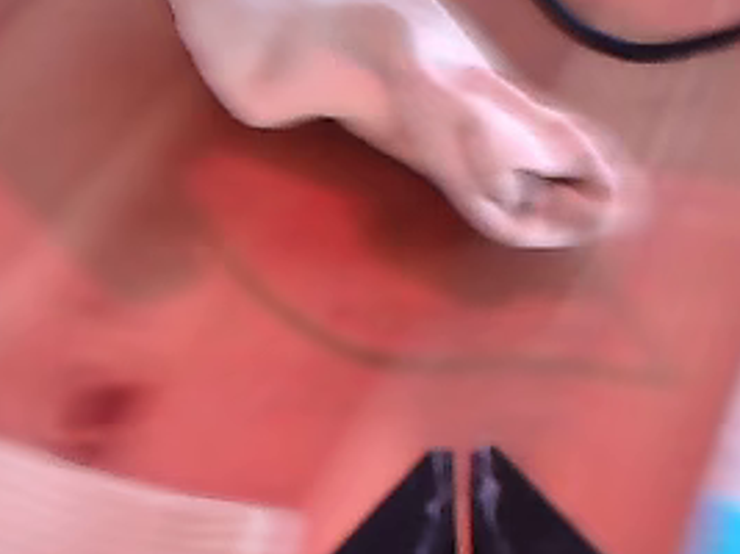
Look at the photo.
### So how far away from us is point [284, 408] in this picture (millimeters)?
roughly 312 mm

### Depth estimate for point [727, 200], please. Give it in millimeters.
roughly 374 mm

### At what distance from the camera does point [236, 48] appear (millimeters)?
roughly 342 mm

